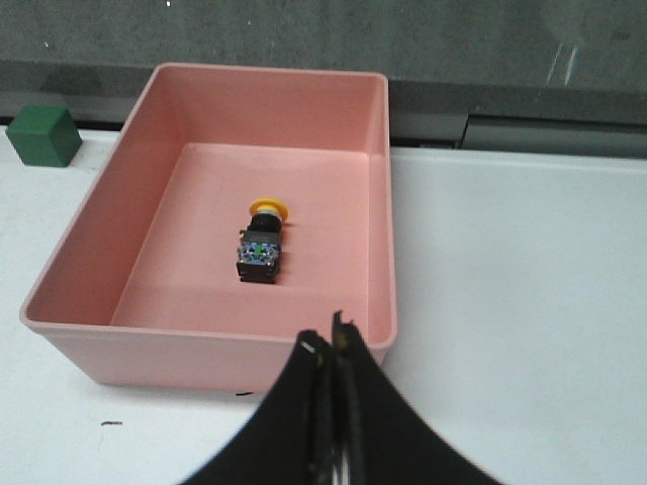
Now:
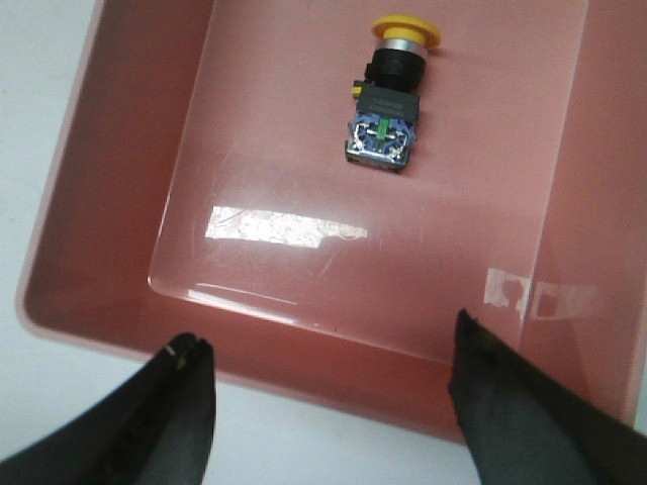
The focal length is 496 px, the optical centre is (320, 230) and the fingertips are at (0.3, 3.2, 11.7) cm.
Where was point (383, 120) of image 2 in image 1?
[258, 245]
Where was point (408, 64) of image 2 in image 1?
[270, 219]
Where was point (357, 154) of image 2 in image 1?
[243, 263]
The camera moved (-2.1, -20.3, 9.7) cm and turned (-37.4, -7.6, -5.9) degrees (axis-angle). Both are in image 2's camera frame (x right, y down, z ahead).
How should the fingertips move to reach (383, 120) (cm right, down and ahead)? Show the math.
Match in image 1: (258, 245)
Lens distortion: small
With the camera's turn undone = (258, 245) rotated by (37.4, 7.6, 5.9) degrees = (338, -129)
Disparity in y = -129 - 120 = -249 px
Pixels from centre = -129 - 230 = -359 px
Depth = (focal length * move down - pixels from centre * move ahead) / disparity = (496 * (-20.3) - (-359) * 9.7) / (-249) = (-10068.8 - (-3482.3)) / (-249) = -6586.5 / (-249) = 26.5 cm
Right of the camera = (x - centre x) * depth / focal length = (383 - 320) * 26.5 / 496 = 3.4 cm
Down from the camera = (y - centre y) * depth / focal length = (120 - 230) * 26.5 / 496 = -5.9 cm
From the fingertips = (right, down, depth) - fingertips = (3.4, -5.9, 26.5) - (0.3, 3.2, 11.7) = (3.1, -9.1, 14.8) cm
Is that point where the fingertips would close? no
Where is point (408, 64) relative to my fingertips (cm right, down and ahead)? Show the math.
Match in image 1: (270, 219)
Lens distortion: small
With the camera's turn undone = (270, 219) rotated by (37.4, 7.6, 5.9) degrees = (356, -169)
Disparity in y = -169 - 64 = -233 px
Pixels from centre = -169 - 230 = -399 px
Depth = (focal length * move down - pixels from centre * move ahead) / disparity = (496 * (-20.3) - (-399) * 9.7) / (-233) = (-10068.8 - (-3870.3)) / (-233) = -6198.5 / (-233) = 26.6 cm
Right of the camera = (x - centre x) * depth / focal length = (408 - 320) * 26.6 / 496 = 4.7 cm
Down from the camera = (y - centre y) * depth / focal length = (64 - 230) * 26.6 / 496 = -8.9 cm
From the fingertips = (right, down, depth) - fingertips = (4.7, -8.9, 26.6) - (0.3, 3.2, 11.7) = (4.4, -12.1, 14.9) cm
Is that point where the fingertips would close? no
